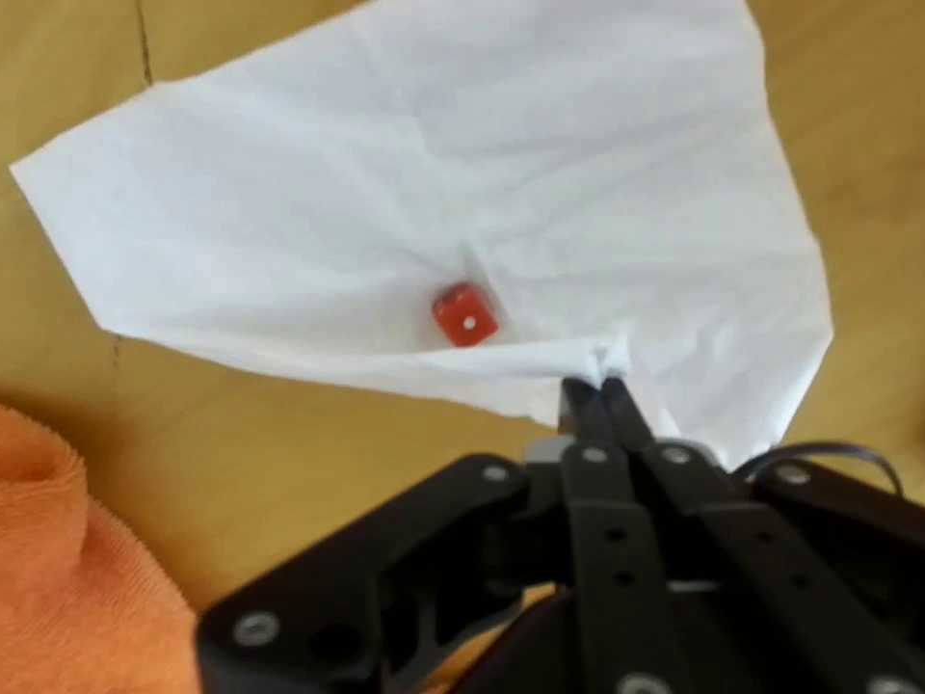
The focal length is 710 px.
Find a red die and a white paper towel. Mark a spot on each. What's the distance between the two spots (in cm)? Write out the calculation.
Red die: pixel (463, 316), depth ≈ 22.1 cm
White paper towel: pixel (519, 146), depth ≈ 21.1 cm
Gap in the image plane ≈ 5.3 cm
Depth gap = 22.1 − 21.1 = 1.0 cm
Straight-line distance = √(gap in the image plane² + depth gap²) = √(5.3² + 1.0²) = 5.4 cm
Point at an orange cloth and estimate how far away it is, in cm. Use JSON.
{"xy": [10, 596], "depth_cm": 19.4}
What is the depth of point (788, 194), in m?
0.226
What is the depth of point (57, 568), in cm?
20.9
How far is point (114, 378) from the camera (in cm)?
22.4
